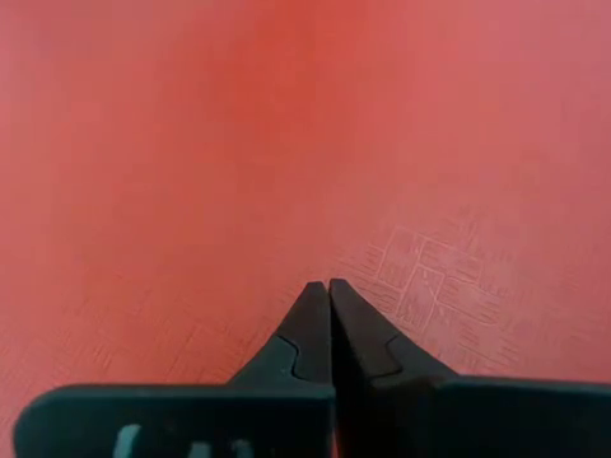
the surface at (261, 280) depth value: 4 inches
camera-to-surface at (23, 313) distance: 4 inches
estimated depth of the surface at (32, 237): 5 inches
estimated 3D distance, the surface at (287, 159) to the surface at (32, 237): 3 inches
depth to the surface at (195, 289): 4 inches
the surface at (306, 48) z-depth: 5 inches
